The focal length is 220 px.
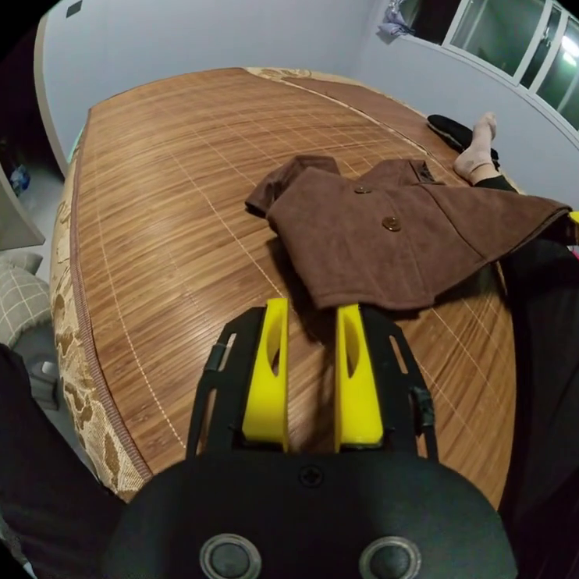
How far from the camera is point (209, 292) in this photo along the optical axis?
20.2 centimetres

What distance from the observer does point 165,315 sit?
0.183 meters

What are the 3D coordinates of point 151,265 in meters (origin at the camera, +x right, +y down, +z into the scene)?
(-0.145, -0.027, 0.207)

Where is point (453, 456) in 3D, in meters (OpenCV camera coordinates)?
(0.166, 0.170, 0.141)

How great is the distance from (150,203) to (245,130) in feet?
0.894

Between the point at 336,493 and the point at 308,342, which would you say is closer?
the point at 336,493

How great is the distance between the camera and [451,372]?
18.9cm

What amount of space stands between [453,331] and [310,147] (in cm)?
40.4

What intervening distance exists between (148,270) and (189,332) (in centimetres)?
8.6

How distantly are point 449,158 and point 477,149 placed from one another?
14.2 cm

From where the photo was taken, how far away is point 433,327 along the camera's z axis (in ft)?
0.709

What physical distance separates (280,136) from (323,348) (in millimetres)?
427

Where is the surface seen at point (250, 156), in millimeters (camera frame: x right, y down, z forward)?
(-71, -226, 337)

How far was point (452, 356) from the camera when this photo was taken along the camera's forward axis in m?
0.199

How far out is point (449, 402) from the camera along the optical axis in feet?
0.561

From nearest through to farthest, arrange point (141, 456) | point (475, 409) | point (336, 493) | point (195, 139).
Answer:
1. point (336, 493)
2. point (141, 456)
3. point (475, 409)
4. point (195, 139)

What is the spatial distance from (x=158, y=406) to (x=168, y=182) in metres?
0.294

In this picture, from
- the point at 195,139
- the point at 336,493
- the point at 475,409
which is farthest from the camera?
the point at 195,139

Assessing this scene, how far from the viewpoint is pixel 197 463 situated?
1.79 inches

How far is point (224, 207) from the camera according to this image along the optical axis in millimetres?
262

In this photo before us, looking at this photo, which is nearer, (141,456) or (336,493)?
(336,493)

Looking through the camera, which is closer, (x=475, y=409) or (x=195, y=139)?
(x=475, y=409)

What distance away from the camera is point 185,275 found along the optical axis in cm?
20.7
